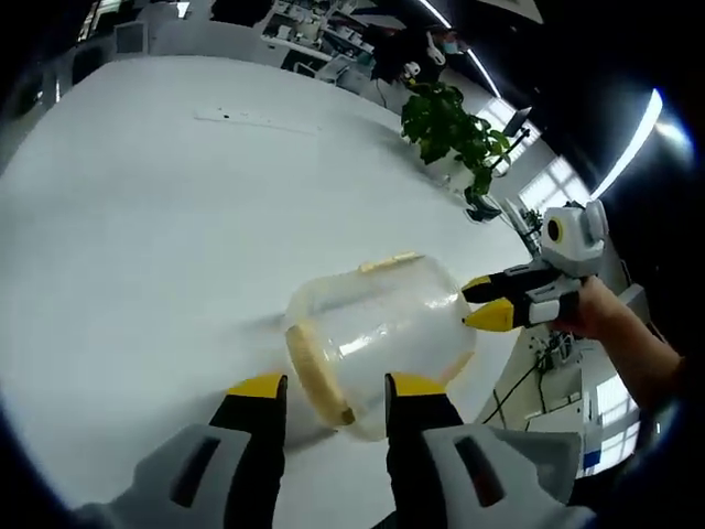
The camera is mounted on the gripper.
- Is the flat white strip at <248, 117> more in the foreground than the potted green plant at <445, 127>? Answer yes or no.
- yes
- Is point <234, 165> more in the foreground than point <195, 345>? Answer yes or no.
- no
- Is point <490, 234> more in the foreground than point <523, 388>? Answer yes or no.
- yes
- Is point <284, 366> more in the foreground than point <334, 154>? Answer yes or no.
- yes
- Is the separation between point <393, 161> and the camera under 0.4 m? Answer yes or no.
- no
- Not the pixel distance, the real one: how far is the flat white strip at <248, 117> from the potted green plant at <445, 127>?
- about 0.476 m
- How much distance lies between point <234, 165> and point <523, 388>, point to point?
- about 3.242 m
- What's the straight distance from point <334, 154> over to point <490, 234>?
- about 0.647 m
